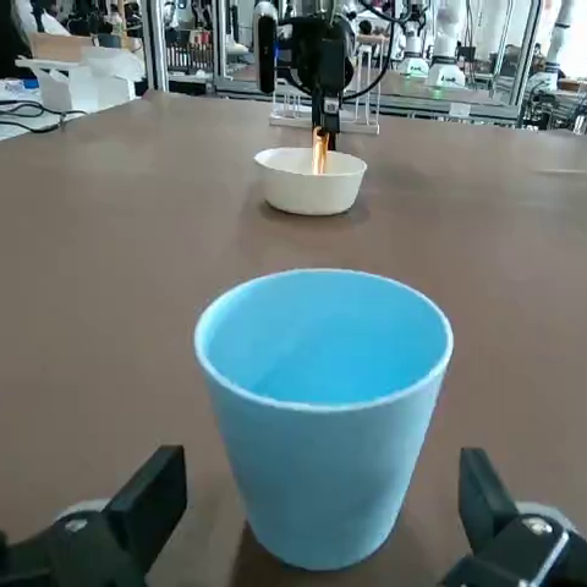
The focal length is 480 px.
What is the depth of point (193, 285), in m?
0.333
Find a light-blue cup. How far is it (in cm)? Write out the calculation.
Pixel: (325, 361)
Edge pixels: (302, 271), (384, 541)
Size in pixels = √((384 - 302)² + (541 - 271)²) = 282 px
Real size ≈ 9.9 cm
Depth = focal length · real size / size in pixels = 480 · 9.9 / 282 = 16.9 cm
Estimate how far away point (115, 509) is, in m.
0.107
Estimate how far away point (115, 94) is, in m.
1.041
